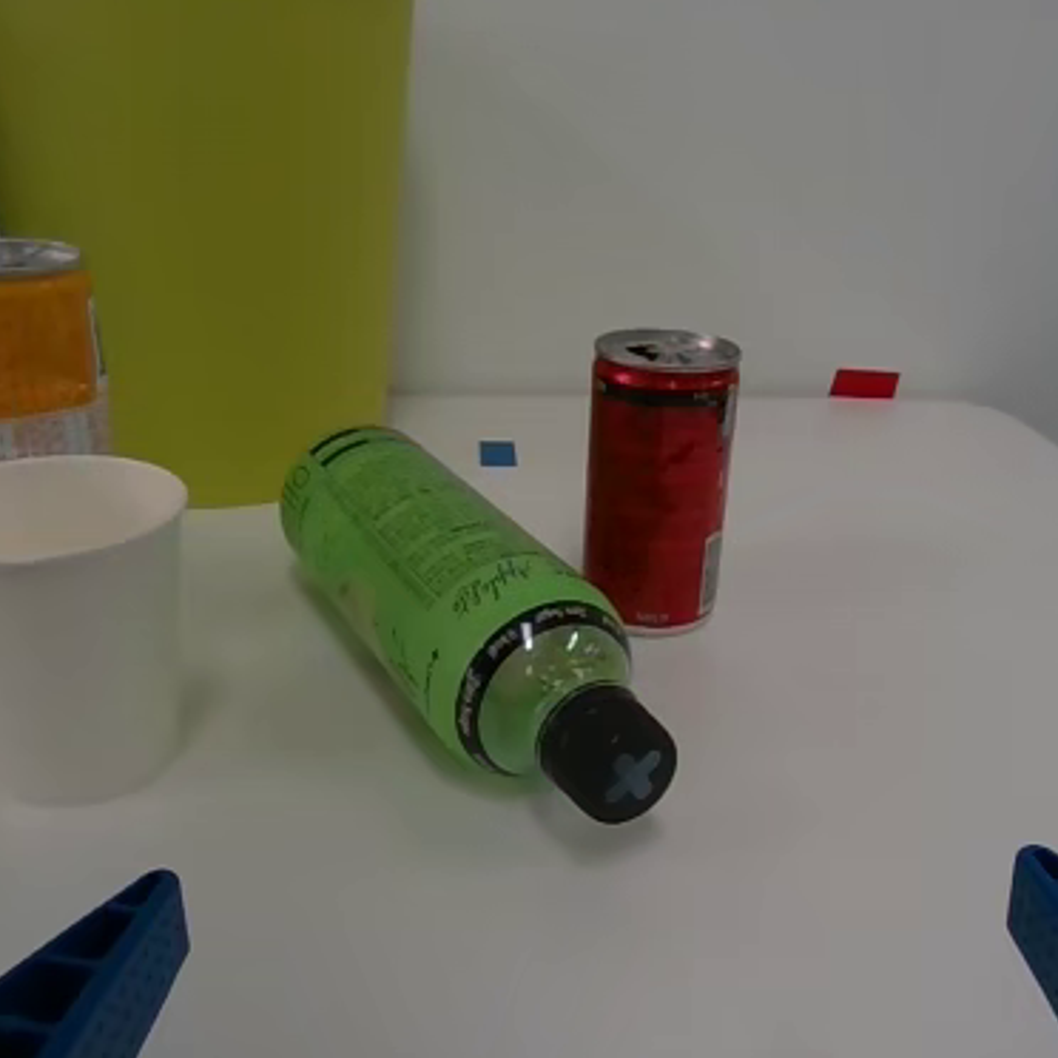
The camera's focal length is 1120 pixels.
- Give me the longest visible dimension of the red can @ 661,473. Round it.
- 4 inches or so.
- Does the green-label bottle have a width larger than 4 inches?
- No
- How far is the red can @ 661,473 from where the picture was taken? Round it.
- 15 inches.
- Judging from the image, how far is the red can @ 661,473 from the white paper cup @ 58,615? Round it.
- That's roughly 8 inches.
